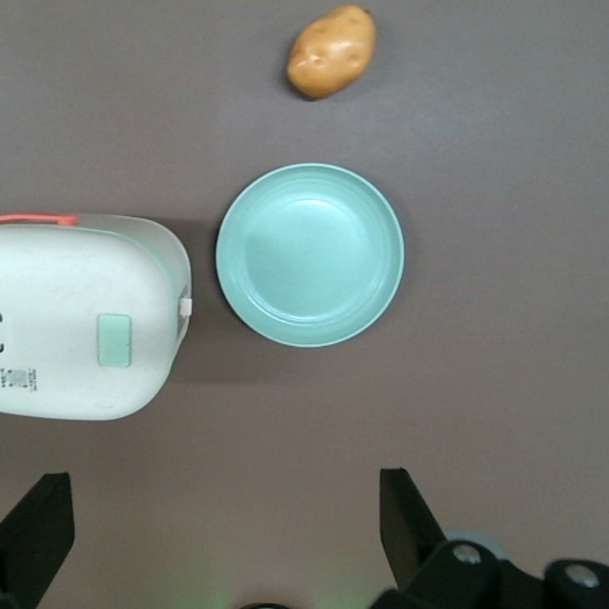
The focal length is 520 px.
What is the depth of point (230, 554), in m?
0.667
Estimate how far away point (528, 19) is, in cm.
52.3
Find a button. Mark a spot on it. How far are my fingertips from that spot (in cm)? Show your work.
Where the fingertips would meet: at (231, 464), depth ≈ 15.5 cm
Button: at (112, 340), depth ≈ 41.1 cm
Forward = object depth - fingertip depth = 41.1 - 15.5 = 25.6 cm
Right of the fingertips ≈ -11.0 cm
Down from the fingertips ≈ -1.0 cm
Total distance = √(forward² + right² + down²) = √(25.6² + (-11.0)² + (-1.0)²) = 27.9 cm
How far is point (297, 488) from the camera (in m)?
0.643
